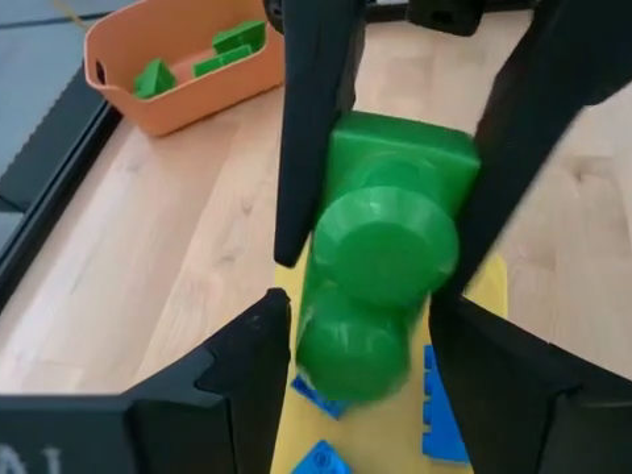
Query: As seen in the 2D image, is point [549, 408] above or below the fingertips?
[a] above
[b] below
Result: [b] below
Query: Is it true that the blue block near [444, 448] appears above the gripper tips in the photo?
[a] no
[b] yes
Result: [a] no
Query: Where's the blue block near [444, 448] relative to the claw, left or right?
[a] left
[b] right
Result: [b] right
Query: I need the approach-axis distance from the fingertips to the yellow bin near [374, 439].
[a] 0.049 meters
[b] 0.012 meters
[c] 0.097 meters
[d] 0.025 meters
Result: [c] 0.097 meters
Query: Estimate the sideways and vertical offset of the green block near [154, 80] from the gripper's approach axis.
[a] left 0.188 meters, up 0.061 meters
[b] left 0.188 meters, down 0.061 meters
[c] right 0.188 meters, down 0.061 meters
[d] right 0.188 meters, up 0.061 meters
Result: [a] left 0.188 meters, up 0.061 meters
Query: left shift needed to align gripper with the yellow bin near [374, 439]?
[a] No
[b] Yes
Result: [a] No
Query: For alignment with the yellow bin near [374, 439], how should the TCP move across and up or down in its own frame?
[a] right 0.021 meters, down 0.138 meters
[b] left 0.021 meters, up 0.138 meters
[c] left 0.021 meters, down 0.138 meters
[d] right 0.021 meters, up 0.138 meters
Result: [a] right 0.021 meters, down 0.138 meters
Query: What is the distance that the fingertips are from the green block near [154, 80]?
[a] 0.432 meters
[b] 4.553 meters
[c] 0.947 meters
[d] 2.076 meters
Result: [a] 0.432 meters
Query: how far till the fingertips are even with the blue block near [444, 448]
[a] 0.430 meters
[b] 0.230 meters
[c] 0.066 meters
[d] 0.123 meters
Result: [c] 0.066 meters
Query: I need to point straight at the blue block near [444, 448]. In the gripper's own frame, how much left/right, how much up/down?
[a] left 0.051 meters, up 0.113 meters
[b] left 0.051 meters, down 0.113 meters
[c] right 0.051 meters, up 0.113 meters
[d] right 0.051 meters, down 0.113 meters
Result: [d] right 0.051 meters, down 0.113 meters
